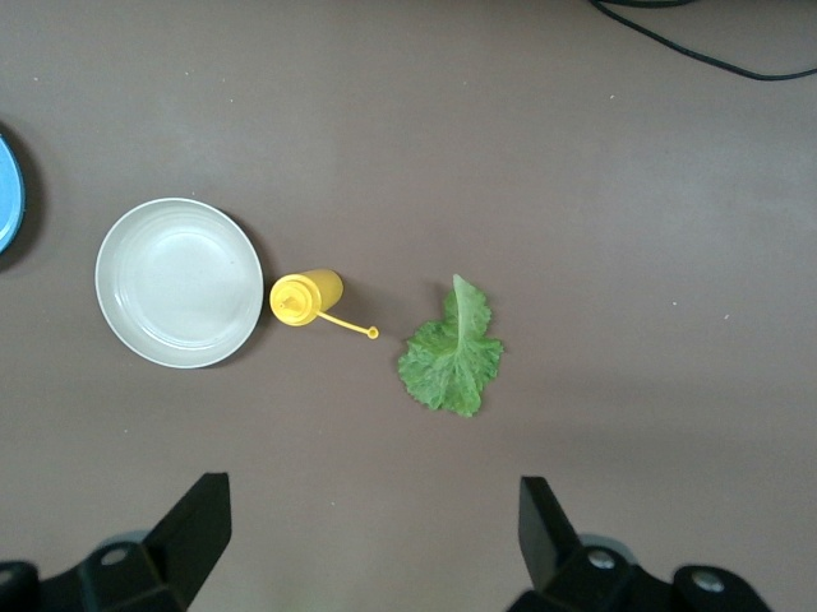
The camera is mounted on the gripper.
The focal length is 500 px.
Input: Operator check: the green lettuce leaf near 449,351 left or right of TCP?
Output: right
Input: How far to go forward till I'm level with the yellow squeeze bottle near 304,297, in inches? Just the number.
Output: 11.2
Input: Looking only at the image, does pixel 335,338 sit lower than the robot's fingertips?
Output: Nope
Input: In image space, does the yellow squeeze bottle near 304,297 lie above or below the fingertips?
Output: Above
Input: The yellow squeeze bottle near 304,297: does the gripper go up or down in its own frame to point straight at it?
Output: up
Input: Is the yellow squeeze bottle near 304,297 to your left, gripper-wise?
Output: Yep
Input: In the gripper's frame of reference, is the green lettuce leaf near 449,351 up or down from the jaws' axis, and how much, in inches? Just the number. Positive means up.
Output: -1.5
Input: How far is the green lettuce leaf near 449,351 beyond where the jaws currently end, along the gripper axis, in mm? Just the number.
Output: 411
